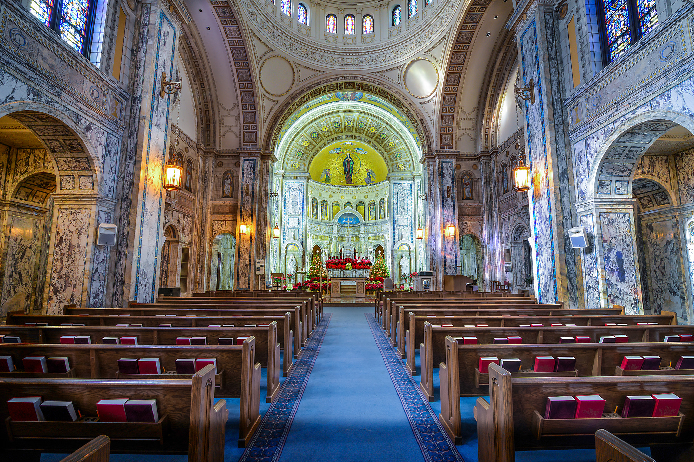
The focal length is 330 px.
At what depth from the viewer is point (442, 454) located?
2.82m

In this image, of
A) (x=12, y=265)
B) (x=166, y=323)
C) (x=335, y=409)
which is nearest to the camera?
(x=335, y=409)

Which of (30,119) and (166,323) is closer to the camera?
(166,323)

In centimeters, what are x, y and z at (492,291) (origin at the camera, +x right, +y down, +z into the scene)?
(671, 280, 1533)

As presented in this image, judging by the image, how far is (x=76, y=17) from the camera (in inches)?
275

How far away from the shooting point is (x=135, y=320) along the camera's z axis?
15.1 ft

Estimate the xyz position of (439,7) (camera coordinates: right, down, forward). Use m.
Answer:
(4.29, -10.37, 15.43)

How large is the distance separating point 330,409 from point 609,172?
744cm

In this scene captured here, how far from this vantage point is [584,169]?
7.39m

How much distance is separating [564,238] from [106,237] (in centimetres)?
1017

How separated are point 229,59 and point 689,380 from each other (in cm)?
1723

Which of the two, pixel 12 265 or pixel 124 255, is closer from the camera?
pixel 124 255

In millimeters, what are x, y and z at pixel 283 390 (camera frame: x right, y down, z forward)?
(-837, 2086, 4352)

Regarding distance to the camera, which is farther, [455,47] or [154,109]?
[455,47]

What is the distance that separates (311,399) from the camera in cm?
401

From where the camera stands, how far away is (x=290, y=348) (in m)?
5.17

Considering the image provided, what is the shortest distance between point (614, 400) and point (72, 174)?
30.7 feet

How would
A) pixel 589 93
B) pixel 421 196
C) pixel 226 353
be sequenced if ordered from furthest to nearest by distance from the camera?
1. pixel 421 196
2. pixel 589 93
3. pixel 226 353

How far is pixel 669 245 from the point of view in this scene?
931cm

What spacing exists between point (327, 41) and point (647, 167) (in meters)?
15.7

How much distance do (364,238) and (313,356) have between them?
2415 cm

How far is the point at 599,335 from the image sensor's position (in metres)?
3.98

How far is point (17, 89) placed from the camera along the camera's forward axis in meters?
5.30
